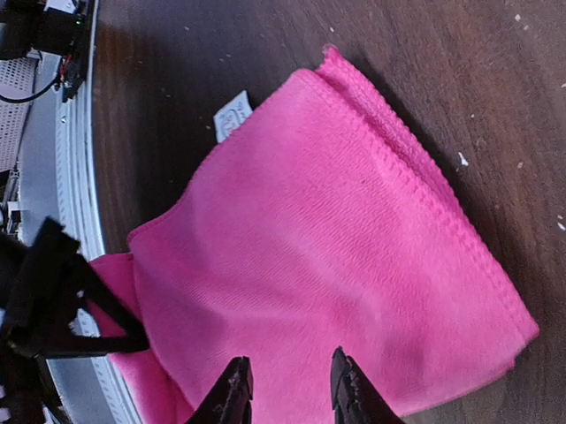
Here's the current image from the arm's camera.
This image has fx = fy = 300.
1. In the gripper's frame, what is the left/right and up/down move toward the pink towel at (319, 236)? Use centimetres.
1.1 cm to the right, 2.9 cm up.
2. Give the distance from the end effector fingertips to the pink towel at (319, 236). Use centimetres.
~5.4 cm.
